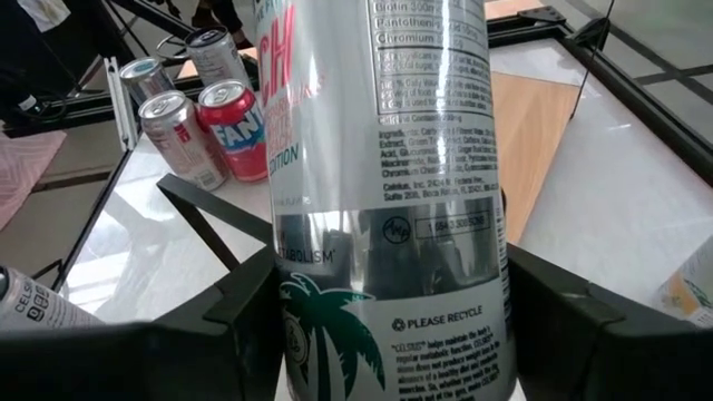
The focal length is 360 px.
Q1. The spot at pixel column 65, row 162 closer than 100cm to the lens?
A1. no

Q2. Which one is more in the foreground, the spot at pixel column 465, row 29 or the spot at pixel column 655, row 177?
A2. the spot at pixel column 465, row 29

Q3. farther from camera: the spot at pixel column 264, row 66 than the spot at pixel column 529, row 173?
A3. no

